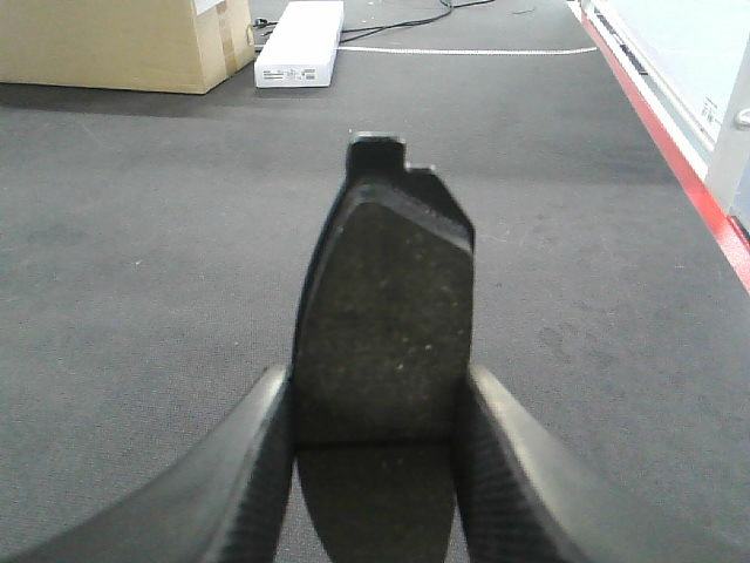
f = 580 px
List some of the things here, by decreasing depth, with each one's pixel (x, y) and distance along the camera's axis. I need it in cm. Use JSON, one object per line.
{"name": "white box", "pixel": [301, 49], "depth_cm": 113.5}
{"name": "brown cardboard box", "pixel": [179, 46], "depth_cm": 102.3}

